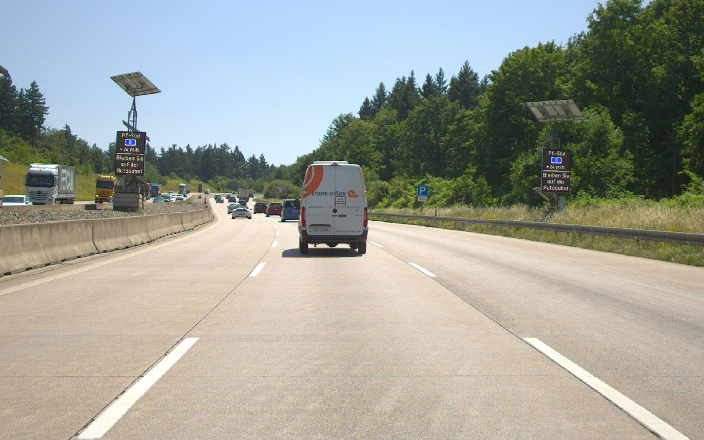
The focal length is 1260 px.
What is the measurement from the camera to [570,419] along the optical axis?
29.1 feet

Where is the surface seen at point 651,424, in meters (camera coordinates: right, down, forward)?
(2.17, 1.49, 9.04)

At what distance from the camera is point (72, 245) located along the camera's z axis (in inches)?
1266

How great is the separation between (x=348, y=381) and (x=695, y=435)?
10.9ft

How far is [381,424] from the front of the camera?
28.7 ft

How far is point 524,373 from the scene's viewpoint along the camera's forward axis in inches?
451

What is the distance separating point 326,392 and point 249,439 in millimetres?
2098

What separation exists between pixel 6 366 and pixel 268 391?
3.03m

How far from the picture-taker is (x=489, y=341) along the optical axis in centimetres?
1389

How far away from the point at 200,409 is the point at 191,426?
70 centimetres

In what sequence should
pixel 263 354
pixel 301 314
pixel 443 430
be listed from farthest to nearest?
pixel 301 314 > pixel 263 354 > pixel 443 430

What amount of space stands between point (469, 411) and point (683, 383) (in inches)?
99.7

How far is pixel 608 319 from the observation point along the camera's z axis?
16.6 m

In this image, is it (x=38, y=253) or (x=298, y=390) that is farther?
(x=38, y=253)

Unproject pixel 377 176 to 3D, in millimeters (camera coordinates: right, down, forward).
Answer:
(782, -1069, 34658)

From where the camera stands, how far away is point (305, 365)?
11862 millimetres

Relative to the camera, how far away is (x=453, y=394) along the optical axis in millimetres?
10082

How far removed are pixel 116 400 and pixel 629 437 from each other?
389 cm

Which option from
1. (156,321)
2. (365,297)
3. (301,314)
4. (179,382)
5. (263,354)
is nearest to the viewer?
(179,382)

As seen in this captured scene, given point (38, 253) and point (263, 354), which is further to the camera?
point (38, 253)

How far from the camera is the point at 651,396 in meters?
10.0

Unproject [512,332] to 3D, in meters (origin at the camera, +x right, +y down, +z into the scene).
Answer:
(1.93, 1.38, 14.86)

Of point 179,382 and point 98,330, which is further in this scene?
point 98,330
